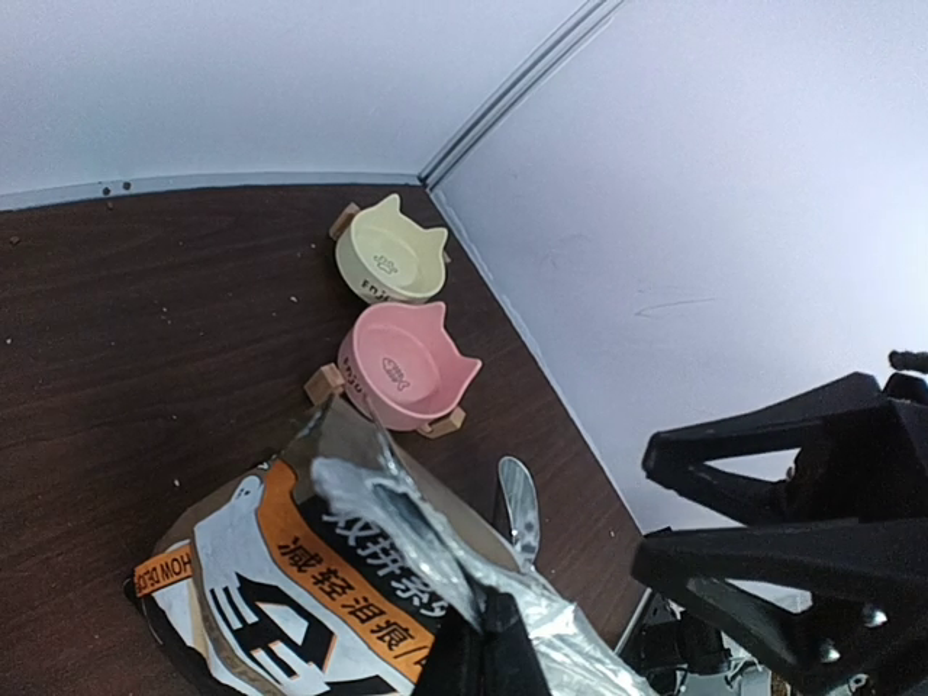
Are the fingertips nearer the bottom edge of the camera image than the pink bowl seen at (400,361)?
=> Yes.
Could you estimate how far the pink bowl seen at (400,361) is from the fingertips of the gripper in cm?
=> About 41.5 cm.
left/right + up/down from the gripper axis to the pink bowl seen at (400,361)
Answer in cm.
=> 8.3 cm to the left and 11.7 cm down.
